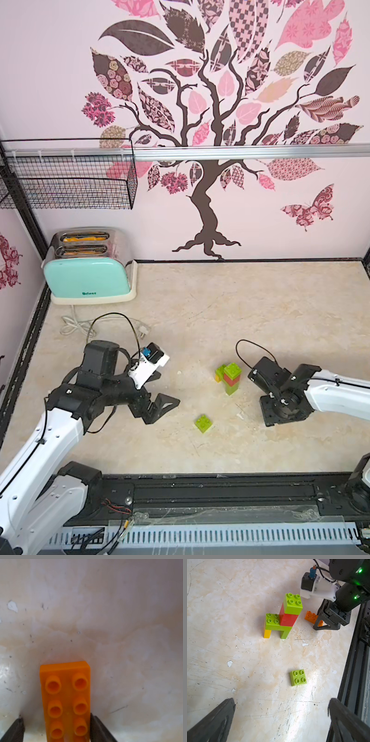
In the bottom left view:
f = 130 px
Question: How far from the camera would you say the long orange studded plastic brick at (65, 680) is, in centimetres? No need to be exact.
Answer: approximately 8 cm

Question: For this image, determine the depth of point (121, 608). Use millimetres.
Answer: approximately 87 mm

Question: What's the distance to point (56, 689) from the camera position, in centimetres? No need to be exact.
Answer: approximately 7 cm

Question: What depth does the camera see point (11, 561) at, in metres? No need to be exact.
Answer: approximately 0.06 m

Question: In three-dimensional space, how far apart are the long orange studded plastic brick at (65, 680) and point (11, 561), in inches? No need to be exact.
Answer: approximately 3 in

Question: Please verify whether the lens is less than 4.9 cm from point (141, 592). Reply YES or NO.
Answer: NO

